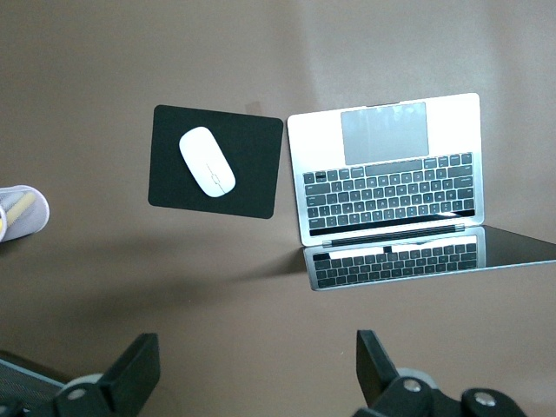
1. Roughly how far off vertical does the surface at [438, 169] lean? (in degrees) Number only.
89
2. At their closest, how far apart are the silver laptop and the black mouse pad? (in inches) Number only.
0.4
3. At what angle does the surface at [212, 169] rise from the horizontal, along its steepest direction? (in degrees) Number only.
8
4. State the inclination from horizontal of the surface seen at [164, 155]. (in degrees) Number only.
0
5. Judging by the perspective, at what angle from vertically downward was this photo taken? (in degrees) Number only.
7
